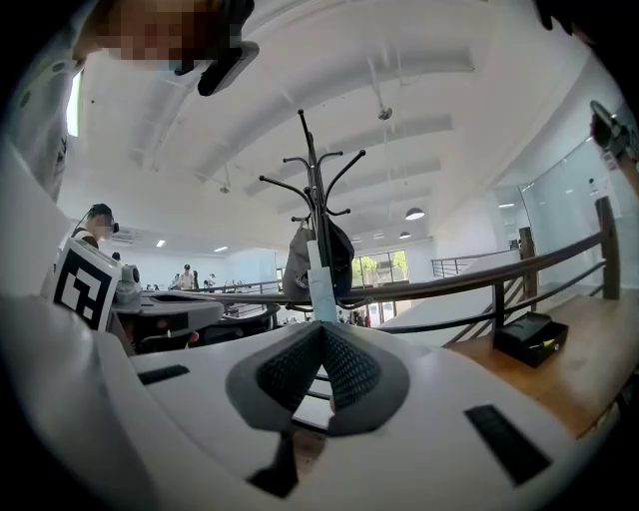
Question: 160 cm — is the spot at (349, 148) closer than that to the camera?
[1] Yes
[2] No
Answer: 2

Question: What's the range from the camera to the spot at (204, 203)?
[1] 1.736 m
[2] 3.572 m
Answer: 2

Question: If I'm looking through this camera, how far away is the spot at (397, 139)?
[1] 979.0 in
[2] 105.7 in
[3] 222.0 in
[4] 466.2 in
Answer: 2

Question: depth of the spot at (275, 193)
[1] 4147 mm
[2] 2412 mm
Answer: 1

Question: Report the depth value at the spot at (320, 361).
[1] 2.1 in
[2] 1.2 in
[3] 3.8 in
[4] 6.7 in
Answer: 3

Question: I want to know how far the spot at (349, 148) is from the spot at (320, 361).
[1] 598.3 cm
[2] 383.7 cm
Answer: 2

